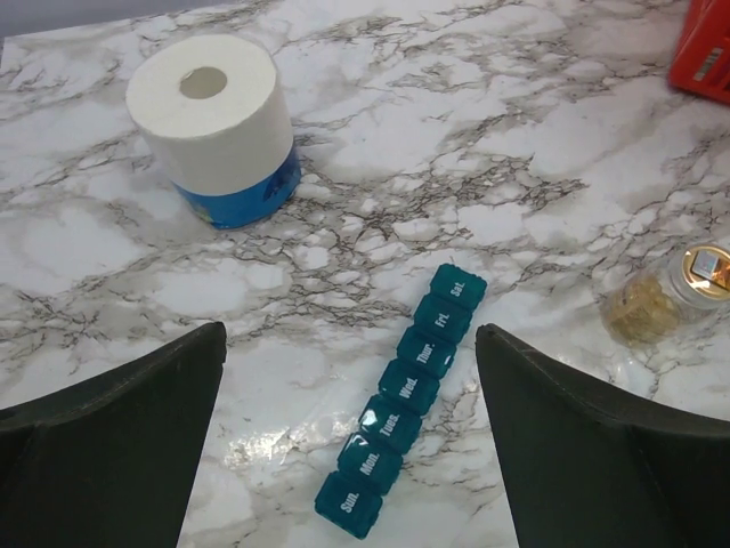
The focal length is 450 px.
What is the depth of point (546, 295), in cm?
36.6
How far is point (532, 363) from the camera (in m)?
0.106
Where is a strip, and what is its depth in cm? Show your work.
Position in the image: (348, 458)
Opposite edges: (338, 525), (465, 271)
Apparent size = √((465 − 338)² + (525 − 271)²) = 284 px
Actual size ≈ 20.0 cm
Distance from the camera = focal length × actual size ÷ apparent size = 450 × 20.0 ÷ 284 = 31.7 cm
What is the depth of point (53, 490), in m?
0.070
